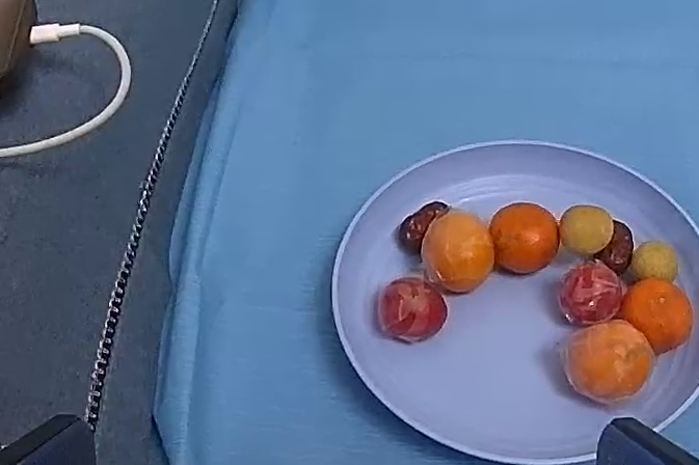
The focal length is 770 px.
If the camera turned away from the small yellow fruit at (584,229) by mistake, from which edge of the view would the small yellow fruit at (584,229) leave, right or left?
Right
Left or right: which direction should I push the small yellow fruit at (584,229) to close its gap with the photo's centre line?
Left
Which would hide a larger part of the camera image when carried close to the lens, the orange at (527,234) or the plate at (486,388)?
The plate
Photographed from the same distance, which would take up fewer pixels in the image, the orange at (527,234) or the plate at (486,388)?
The orange
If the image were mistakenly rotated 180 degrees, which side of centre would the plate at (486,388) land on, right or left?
Left
